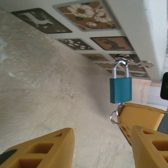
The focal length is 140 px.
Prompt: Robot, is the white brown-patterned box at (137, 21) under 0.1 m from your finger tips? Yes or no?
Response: Yes.

